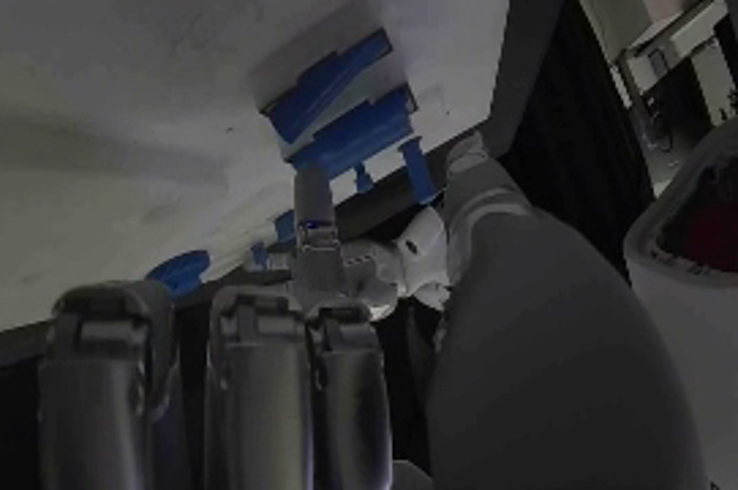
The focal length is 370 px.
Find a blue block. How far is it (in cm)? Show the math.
Location: (319, 85)
Edge pixels: (276, 128), (380, 31)
Apparent span = √((380 - 276)² + (128 - 31)²) = 142 px
True span ≈ 5.0 cm
Distance = focal length × true span / apparent span = 370 × 5.0 / 142 = 13.0 cm
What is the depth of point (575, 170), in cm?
123.9
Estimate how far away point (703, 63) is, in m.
1.087
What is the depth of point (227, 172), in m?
0.196
